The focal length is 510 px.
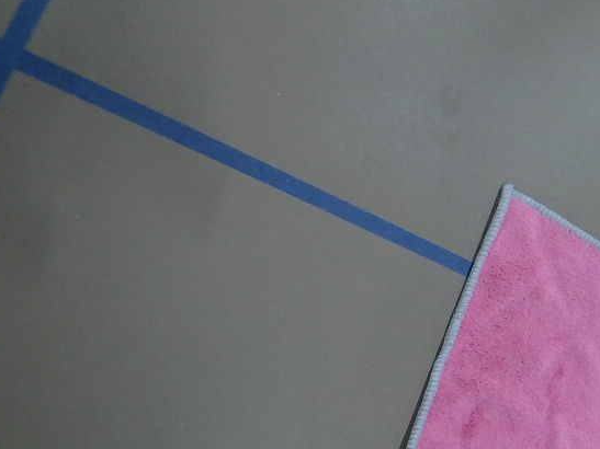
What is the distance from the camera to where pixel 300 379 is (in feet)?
0.914

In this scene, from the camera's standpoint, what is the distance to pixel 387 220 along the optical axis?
0.299 meters

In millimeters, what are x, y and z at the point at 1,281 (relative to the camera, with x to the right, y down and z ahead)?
(-135, 26, 230)

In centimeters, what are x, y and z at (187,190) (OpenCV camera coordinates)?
(-5.7, -1.7, 25.8)

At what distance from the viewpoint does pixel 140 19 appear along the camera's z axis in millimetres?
252

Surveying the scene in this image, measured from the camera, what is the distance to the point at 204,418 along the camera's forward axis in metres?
0.259

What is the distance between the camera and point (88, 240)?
0.794 feet

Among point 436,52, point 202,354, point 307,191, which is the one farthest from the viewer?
point 436,52

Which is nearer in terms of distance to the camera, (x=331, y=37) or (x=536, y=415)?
(x=331, y=37)

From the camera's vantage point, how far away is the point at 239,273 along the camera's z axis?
0.267 m

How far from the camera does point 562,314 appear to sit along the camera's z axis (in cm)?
34.2

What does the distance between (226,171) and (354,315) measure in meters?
0.109

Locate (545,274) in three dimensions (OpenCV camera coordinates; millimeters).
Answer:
(164, 33, 338)

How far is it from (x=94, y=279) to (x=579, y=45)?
0.346m

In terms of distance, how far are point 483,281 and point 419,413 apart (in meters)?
0.091

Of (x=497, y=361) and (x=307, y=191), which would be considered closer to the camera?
(x=307, y=191)

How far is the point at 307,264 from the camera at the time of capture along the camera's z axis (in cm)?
28.1

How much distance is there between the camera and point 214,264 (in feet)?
0.861

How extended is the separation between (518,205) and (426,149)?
0.251ft

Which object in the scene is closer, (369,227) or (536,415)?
(369,227)

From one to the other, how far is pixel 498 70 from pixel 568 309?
0.167 metres

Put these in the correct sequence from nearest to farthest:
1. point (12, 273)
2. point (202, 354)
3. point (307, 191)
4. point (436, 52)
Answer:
1. point (12, 273)
2. point (202, 354)
3. point (307, 191)
4. point (436, 52)

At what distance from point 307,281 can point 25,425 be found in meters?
0.152
